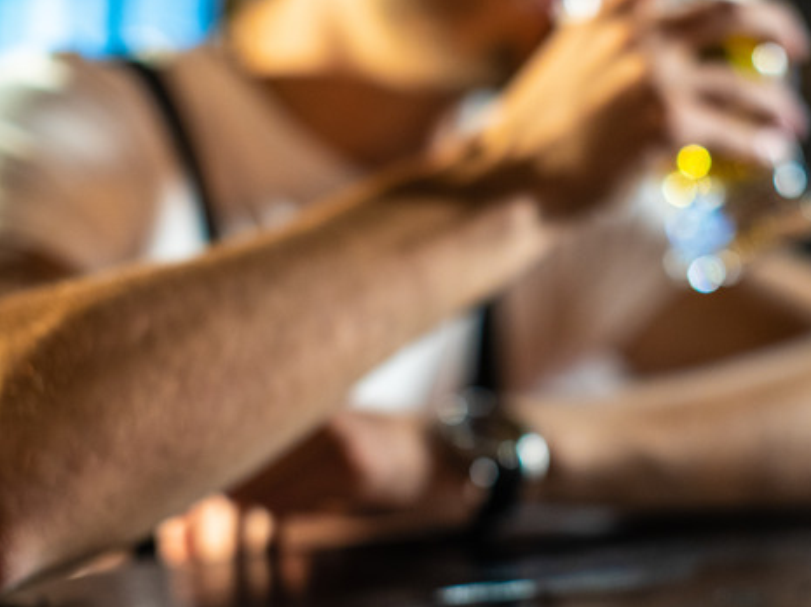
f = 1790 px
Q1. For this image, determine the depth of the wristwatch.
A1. 91.0 cm

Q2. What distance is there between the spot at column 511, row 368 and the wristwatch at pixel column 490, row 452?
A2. 30.7 cm

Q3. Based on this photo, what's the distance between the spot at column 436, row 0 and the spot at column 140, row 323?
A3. 37.2 cm

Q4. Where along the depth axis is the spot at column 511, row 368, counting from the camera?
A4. 121.4 cm

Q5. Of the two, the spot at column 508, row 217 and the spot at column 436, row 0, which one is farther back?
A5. the spot at column 436, row 0

